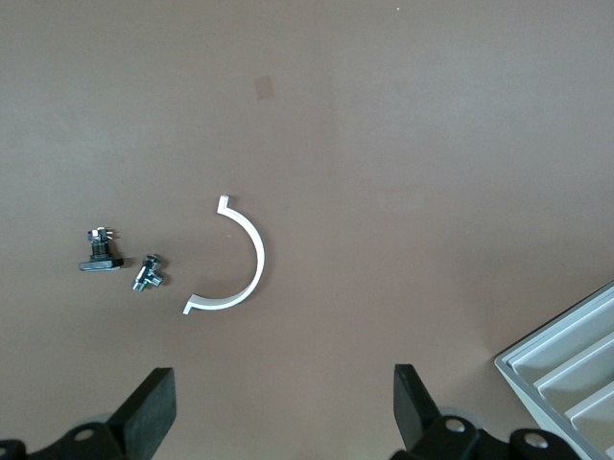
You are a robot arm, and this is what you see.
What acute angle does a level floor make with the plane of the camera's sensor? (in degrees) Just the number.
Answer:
10
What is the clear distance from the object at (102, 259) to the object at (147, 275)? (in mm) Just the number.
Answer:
27
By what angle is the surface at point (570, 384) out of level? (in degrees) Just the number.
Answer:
58
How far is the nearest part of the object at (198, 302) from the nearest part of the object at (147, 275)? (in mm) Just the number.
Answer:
48
